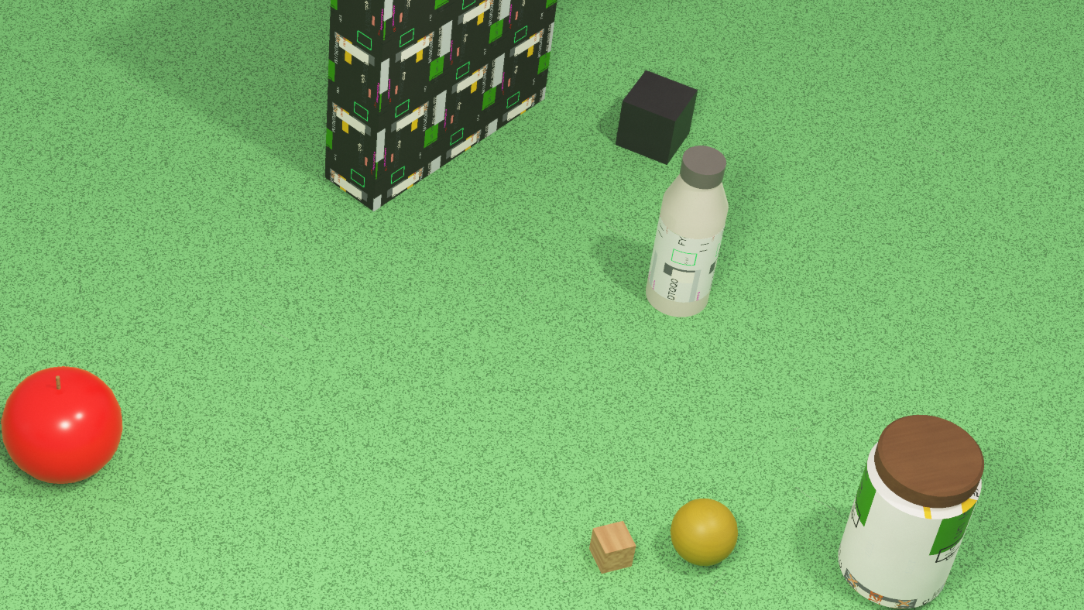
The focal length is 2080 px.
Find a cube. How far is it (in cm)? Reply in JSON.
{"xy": [656, 117], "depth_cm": 157.5}
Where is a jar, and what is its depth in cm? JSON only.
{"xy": [911, 511], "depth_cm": 125.1}
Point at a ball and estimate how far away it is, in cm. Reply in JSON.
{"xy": [704, 532], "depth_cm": 130.1}
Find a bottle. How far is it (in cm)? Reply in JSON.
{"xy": [689, 234], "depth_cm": 142.9}
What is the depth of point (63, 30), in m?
1.642
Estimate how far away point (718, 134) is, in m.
1.632
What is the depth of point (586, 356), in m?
1.449
